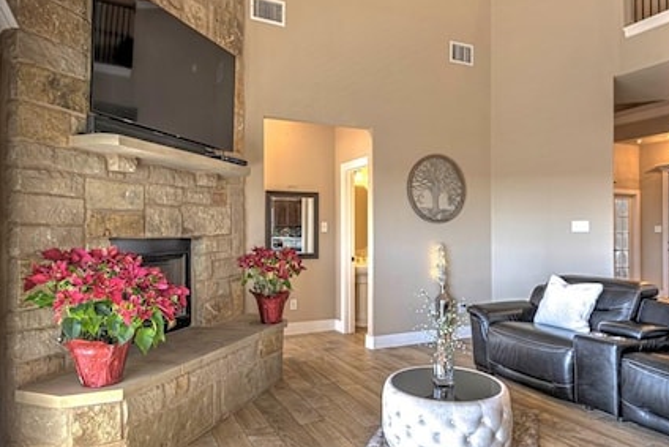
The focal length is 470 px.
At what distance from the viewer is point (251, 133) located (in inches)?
174

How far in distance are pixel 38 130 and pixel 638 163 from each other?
31.5ft

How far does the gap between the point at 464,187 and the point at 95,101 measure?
410cm

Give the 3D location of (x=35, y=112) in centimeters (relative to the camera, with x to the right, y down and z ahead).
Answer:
(-154, -57, 246)

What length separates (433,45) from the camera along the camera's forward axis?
549 cm

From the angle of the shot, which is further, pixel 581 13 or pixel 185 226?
pixel 581 13

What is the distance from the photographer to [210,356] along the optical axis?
288 cm

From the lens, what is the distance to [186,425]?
8.71ft

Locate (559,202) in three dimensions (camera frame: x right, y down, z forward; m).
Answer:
(2.62, -0.23, 5.44)

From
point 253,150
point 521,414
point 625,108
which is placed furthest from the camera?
point 625,108

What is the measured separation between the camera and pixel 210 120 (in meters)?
3.73

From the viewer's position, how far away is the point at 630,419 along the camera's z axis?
2.92 m

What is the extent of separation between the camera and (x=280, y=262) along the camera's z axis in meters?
3.87

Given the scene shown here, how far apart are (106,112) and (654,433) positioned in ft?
12.6

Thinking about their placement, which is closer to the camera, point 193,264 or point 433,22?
point 193,264

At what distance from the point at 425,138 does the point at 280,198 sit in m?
1.87

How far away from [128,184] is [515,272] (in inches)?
176

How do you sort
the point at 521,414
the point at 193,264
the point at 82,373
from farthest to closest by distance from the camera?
1. the point at 193,264
2. the point at 521,414
3. the point at 82,373

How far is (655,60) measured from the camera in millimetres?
4857

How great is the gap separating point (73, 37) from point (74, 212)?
0.98 meters

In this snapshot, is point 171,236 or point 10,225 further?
point 171,236

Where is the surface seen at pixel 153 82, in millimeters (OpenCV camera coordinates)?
(-1185, -917, 3126)

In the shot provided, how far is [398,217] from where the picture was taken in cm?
520
